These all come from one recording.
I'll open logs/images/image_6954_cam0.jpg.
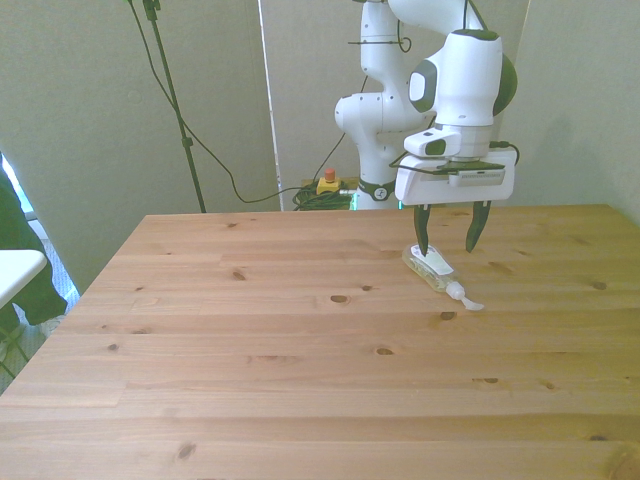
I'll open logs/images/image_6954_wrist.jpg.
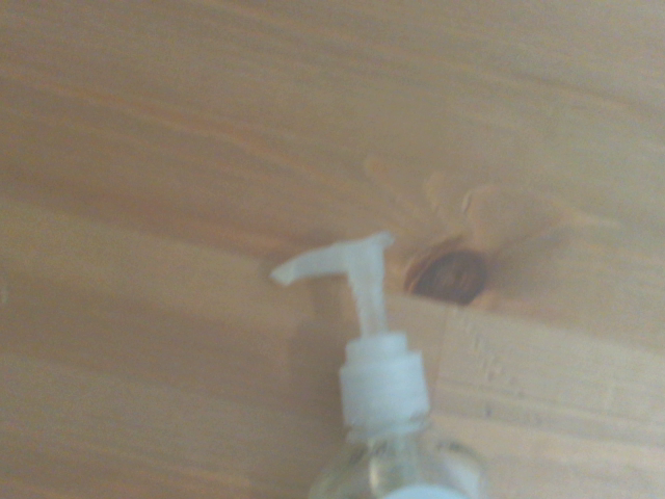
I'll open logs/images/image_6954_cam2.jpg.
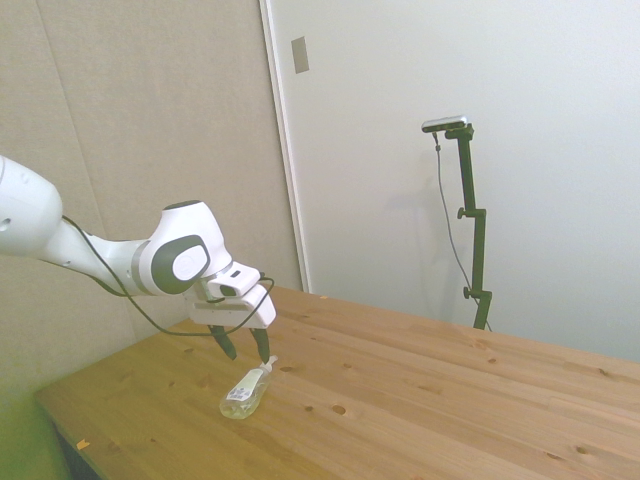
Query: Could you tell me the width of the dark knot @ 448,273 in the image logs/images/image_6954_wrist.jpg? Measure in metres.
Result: 0.024
